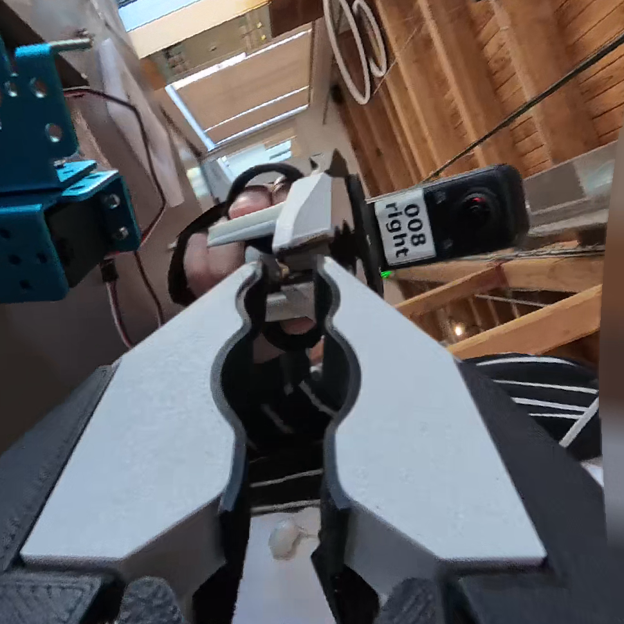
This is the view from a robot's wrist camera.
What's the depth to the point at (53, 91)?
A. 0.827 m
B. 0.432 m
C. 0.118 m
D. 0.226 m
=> C
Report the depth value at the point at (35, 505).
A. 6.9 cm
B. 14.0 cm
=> A
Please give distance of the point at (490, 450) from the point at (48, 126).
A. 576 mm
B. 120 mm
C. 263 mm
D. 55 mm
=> B
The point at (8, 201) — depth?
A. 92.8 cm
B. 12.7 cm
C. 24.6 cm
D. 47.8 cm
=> B
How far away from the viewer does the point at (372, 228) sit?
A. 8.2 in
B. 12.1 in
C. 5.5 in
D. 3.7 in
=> B
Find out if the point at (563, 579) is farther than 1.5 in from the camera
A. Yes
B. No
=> A
